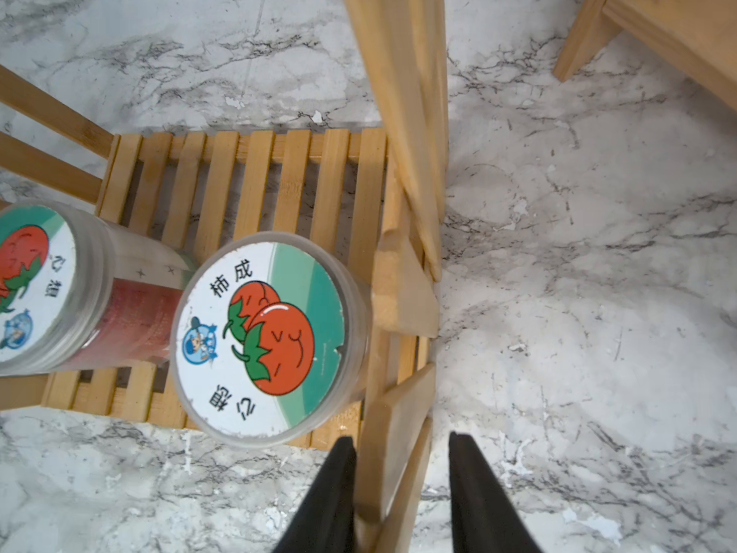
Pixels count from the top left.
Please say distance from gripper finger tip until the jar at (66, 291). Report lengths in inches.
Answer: 6.8
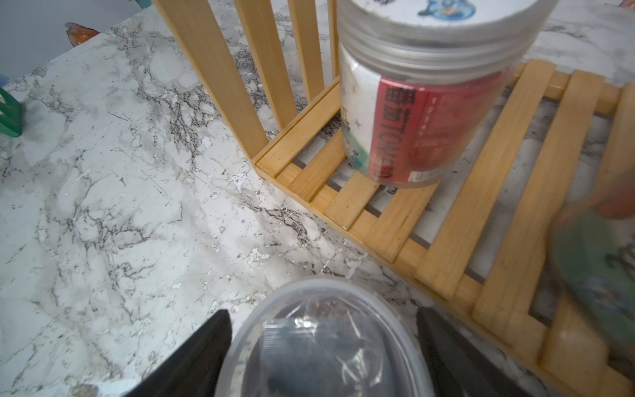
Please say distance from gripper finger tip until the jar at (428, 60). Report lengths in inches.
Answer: 4.1
